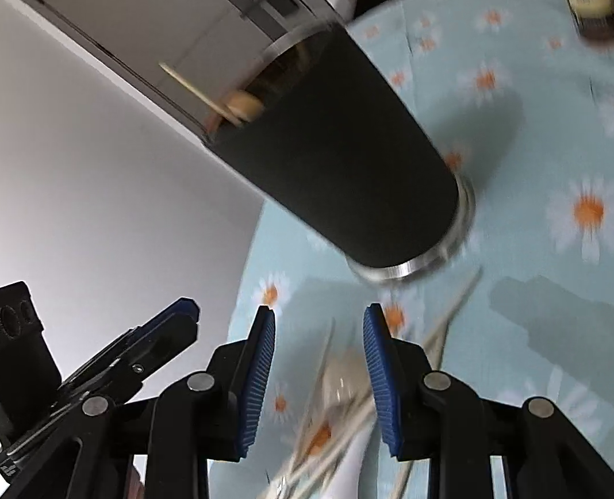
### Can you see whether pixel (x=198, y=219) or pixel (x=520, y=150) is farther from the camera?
pixel (x=198, y=219)

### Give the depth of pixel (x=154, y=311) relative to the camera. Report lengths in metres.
1.38

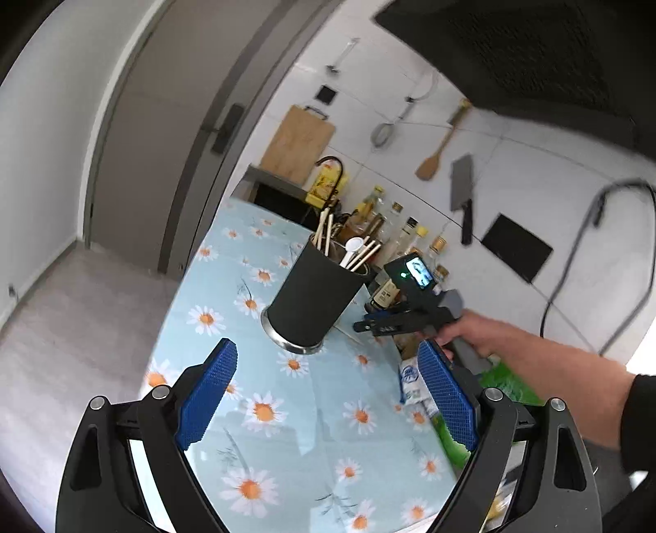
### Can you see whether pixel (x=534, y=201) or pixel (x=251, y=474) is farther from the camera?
pixel (x=534, y=201)

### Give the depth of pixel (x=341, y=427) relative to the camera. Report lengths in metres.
0.31

